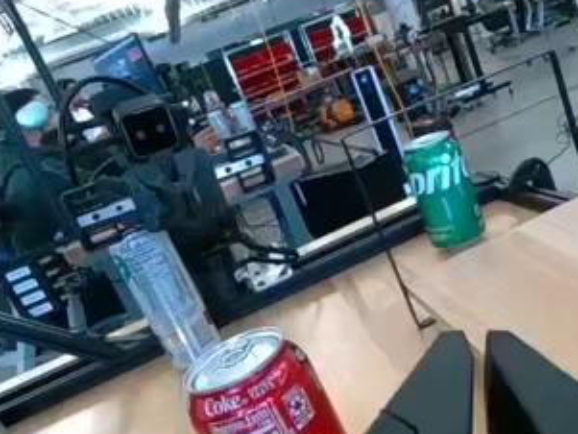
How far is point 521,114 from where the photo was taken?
10.104 feet

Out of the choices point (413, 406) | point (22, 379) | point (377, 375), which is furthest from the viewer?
point (22, 379)

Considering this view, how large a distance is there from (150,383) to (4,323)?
0.19 metres

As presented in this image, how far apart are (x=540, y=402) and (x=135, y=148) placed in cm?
58.9

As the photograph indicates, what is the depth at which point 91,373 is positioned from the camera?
0.76 m

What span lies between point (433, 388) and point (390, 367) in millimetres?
413

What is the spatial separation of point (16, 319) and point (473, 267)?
525 mm

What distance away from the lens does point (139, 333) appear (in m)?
0.79

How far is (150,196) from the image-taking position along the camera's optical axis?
1.990 feet

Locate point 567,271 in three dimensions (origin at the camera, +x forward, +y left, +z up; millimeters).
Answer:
(424, -202, -39)

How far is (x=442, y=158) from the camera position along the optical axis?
0.64 metres

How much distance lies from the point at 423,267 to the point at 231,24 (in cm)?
360.1

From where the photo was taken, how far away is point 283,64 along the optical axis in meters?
3.84

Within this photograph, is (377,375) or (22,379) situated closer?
(377,375)

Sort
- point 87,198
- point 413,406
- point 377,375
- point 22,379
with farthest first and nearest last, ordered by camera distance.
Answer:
point 22,379, point 87,198, point 377,375, point 413,406

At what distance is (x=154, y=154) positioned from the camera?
2.048 ft

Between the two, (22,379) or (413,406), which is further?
(22,379)

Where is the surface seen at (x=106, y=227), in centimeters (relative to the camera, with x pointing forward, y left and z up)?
(60.1, 15.8, -1.1)

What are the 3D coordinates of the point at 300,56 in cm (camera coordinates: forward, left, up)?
(388.5, -9.1, 96.4)

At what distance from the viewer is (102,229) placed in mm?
601

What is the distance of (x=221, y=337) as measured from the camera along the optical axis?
724mm

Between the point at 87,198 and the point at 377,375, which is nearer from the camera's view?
the point at 377,375

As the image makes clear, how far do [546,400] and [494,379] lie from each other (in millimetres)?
13
